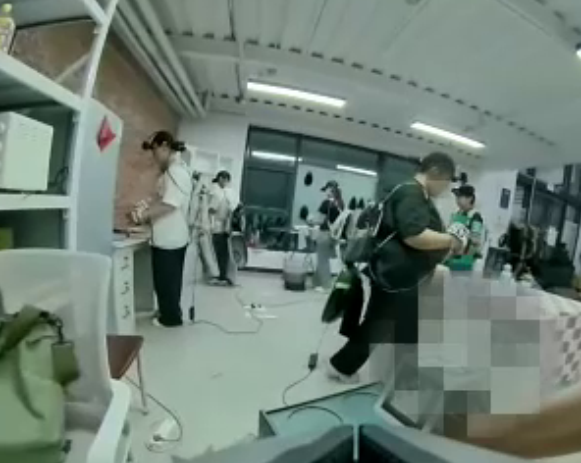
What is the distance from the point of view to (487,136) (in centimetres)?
368.3

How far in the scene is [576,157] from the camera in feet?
10.601

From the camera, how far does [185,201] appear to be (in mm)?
2372

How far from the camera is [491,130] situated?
3.601 meters

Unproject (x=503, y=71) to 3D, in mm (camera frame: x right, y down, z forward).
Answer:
(2041, -1737, 2412)

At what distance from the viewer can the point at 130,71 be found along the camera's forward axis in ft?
9.160

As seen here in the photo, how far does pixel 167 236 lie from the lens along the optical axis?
2.320 meters

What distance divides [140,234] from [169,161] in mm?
649

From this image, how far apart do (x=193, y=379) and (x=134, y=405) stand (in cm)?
39.2

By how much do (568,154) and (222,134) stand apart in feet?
17.408

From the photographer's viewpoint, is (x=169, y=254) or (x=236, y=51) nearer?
(x=169, y=254)

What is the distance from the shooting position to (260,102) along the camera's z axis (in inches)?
182.45

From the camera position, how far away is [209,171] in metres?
4.416

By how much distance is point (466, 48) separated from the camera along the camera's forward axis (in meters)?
2.307

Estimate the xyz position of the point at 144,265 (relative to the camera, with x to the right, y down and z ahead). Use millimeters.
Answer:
(-1279, 267, 2536)

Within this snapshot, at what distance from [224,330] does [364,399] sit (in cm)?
215.0

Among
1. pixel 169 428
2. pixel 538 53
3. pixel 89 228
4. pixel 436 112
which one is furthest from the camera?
pixel 436 112

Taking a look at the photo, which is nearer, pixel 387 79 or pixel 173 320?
pixel 173 320

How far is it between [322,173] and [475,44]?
111.54 inches

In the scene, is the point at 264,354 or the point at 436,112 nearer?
the point at 264,354

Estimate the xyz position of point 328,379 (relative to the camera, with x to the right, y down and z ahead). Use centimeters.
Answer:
(22.2, 94.8, 173.4)

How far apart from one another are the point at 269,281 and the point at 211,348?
220.3cm

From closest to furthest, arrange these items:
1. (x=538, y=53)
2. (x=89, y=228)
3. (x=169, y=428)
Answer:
(x=169, y=428) → (x=89, y=228) → (x=538, y=53)
